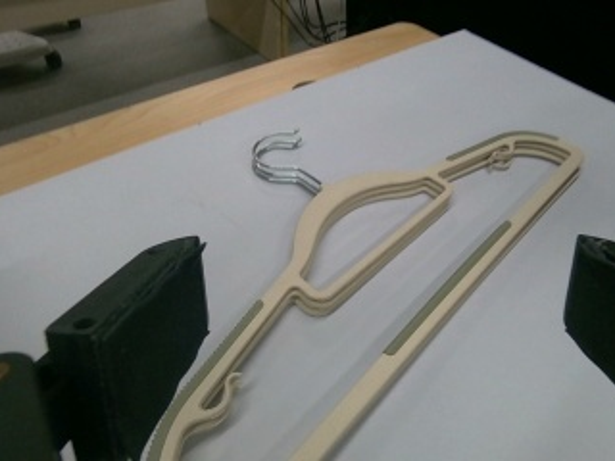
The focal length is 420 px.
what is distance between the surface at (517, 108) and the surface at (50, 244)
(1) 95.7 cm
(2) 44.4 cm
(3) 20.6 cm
(2)
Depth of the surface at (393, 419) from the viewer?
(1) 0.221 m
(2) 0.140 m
(1)
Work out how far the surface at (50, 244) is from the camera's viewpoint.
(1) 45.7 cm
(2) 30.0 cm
(2)
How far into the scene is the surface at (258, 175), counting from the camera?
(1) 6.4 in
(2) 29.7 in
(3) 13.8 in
(3)
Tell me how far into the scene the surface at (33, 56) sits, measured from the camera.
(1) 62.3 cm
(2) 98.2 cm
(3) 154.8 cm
(3)
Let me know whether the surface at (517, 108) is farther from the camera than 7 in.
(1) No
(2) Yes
(2)
